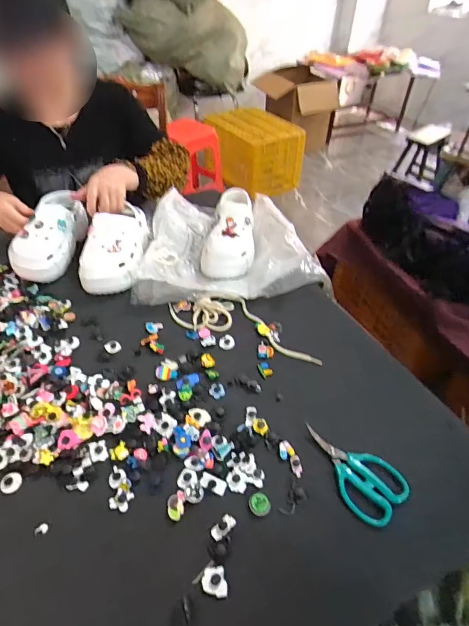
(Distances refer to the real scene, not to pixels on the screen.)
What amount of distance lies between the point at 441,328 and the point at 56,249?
1.30 meters

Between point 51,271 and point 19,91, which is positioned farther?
point 19,91

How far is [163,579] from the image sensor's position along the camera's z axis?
444 mm

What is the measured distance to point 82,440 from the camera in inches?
21.35

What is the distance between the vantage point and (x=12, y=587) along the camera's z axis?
44.2 centimetres

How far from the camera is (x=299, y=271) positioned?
775 mm

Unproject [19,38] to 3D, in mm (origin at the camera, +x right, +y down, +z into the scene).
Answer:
(-488, -622, 864)

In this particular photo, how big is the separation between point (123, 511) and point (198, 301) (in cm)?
38.8

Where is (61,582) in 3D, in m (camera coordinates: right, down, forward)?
(-0.202, 0.314, 0.445)

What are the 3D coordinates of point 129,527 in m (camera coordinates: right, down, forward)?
(-0.130, 0.265, 0.473)

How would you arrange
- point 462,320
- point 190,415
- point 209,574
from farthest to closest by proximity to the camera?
point 462,320 → point 190,415 → point 209,574

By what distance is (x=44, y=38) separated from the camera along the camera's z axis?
2.870 ft

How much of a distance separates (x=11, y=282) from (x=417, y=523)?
0.95 m

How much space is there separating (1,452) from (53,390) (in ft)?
0.35

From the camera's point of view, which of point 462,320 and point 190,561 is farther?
point 462,320

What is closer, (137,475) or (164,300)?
(137,475)

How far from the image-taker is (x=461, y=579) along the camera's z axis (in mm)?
722

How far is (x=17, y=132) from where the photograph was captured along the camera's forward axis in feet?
3.19

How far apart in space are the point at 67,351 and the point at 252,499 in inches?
15.70

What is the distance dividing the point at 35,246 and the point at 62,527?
1.744 feet

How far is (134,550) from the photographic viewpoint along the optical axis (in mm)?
459

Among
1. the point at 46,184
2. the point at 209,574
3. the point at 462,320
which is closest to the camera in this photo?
the point at 209,574

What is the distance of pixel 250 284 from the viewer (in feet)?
2.58
